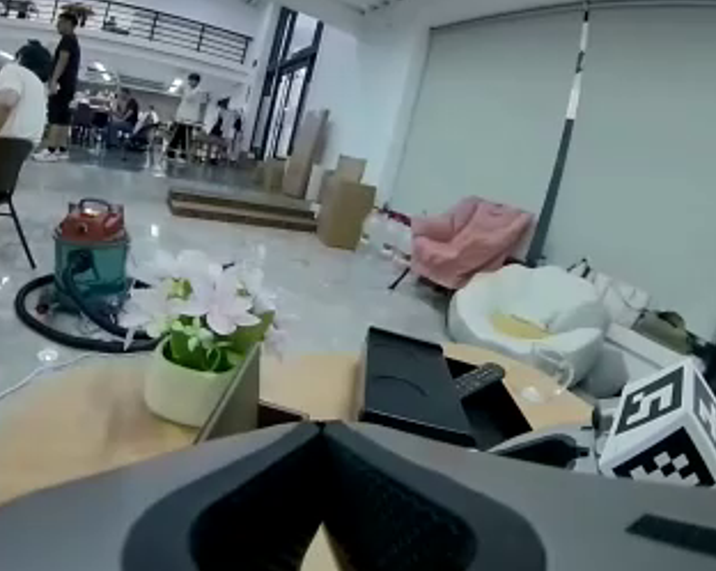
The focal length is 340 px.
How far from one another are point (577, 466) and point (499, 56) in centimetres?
342.0

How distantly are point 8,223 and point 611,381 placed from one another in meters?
3.940

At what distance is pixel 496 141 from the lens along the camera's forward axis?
274.6 cm

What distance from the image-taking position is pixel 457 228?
8.871ft

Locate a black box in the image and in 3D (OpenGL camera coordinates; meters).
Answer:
(418, 381), at (0.087, -0.138, -0.492)

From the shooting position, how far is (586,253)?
2.216 m

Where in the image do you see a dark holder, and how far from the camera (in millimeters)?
(232,400), 228 millimeters

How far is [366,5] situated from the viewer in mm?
3424

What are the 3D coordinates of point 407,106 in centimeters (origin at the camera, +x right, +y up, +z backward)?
(56.0, 189.4, -341.9)

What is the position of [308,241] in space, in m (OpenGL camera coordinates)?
(-0.502, 0.445, -3.499)

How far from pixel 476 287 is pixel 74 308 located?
2.130 m

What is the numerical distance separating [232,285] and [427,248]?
217.5 centimetres

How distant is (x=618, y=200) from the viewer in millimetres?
2024

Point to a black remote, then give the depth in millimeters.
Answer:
[480, 381], 571 millimeters

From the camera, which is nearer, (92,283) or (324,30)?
(92,283)

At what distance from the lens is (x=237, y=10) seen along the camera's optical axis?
4.870m

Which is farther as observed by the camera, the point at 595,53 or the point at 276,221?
the point at 276,221

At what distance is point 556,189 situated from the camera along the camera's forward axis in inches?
92.89

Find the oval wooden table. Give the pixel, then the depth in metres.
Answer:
(53, 457), 0.254 metres

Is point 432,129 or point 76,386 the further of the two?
point 432,129

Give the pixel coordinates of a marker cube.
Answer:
(664,427)

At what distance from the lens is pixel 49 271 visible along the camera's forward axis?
1.345 meters
